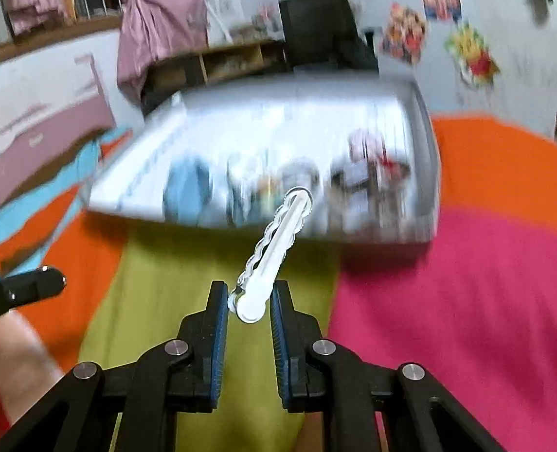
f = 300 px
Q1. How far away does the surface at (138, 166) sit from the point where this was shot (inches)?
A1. The depth is 13.1 in.

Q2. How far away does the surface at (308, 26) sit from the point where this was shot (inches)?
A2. The depth is 58.4 in.

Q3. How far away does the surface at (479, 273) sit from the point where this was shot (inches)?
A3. The depth is 6.5 in.

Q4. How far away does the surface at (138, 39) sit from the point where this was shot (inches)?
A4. The depth is 39.2 in.

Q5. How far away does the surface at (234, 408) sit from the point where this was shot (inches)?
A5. The depth is 6.4 in.

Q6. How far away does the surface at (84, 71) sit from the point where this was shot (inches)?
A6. The depth is 34.6 in.

